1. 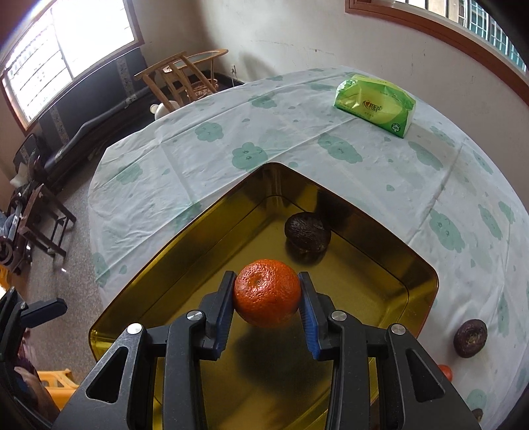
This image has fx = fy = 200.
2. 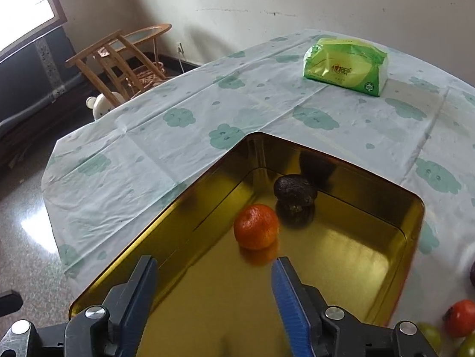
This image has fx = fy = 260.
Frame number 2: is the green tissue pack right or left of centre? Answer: right
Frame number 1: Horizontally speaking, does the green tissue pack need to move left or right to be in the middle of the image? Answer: left
